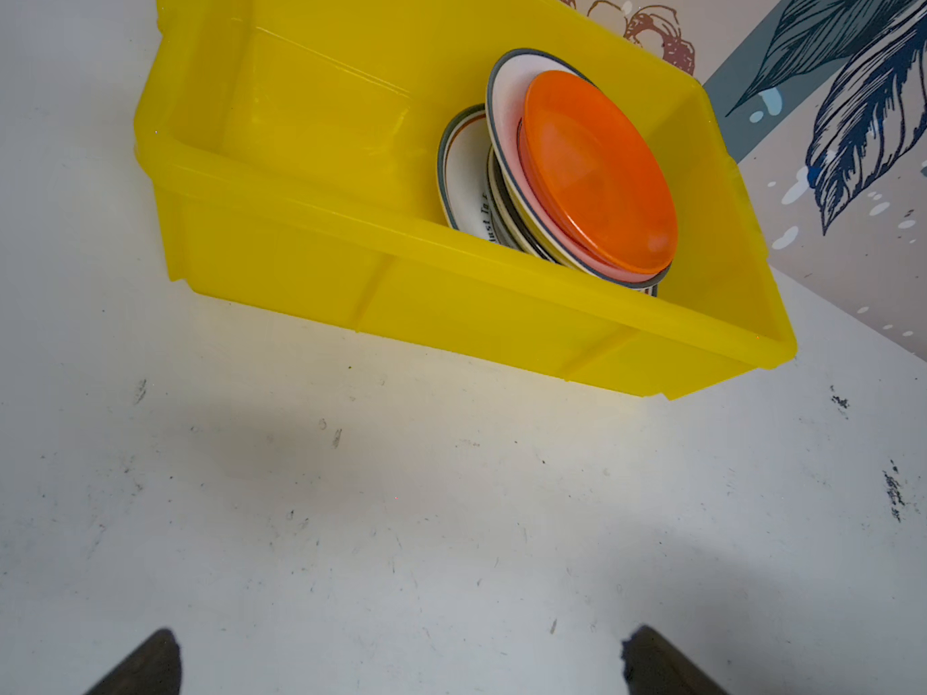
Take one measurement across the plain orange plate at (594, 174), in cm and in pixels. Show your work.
Actual size ~ 14.5 cm
Edges: (531, 83), (659, 270)
Size in pixels = sqrt((659 - 531)**2 + (270 - 83)**2) = 227 px
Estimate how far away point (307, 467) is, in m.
0.238
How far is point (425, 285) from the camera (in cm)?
22.6
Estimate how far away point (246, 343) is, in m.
0.250
